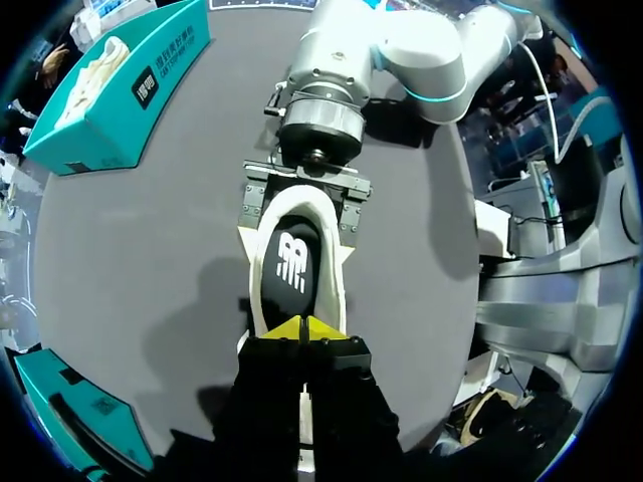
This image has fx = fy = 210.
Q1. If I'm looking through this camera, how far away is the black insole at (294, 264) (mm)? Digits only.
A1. 216

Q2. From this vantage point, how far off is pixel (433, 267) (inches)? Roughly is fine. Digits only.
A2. 12

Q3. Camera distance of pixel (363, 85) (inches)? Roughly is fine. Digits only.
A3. 7

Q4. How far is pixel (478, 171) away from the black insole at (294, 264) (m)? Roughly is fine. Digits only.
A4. 2.09

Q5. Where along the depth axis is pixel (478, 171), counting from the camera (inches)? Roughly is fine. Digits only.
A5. 57

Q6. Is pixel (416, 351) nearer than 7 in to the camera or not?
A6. No.

